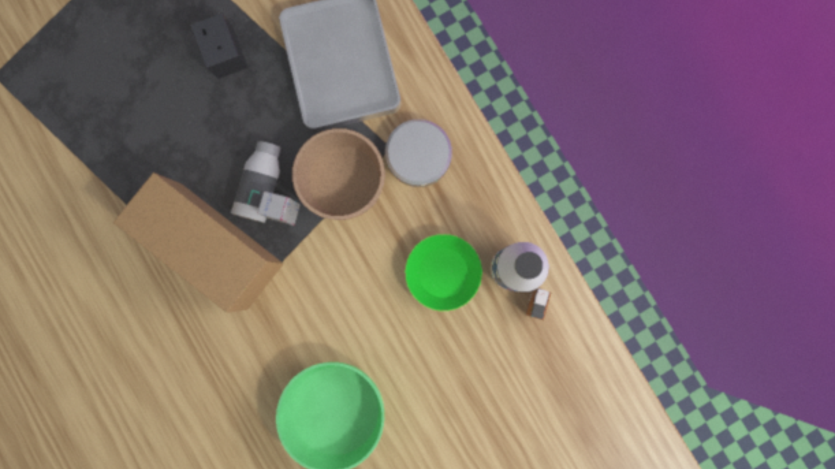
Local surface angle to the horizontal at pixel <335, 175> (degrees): 0
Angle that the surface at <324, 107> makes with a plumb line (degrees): 90
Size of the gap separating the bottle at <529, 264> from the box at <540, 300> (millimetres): 8
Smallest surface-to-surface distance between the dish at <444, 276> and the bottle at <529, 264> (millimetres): 13
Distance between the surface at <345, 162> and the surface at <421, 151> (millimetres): 106
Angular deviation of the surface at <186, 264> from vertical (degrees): 90
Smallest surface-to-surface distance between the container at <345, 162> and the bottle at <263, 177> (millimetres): 28
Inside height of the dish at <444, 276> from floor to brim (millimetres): 31
